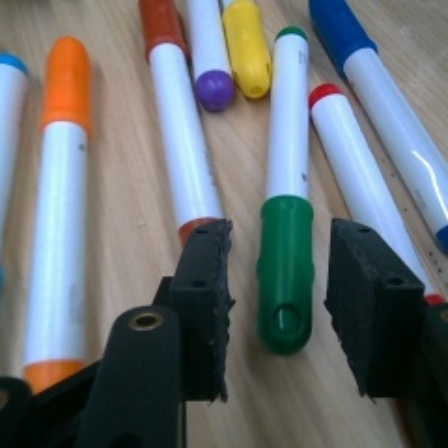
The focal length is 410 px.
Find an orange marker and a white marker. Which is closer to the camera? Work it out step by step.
Orange marker: pixel (55, 320), depth ≈ 11.0 cm
White marker: pixel (350, 154), depth ≈ 14.3 cm
Depths: 11.0 < 14.3
Closer to the camera: orange marker
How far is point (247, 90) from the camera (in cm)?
15.9
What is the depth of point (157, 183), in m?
0.146
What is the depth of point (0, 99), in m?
0.142
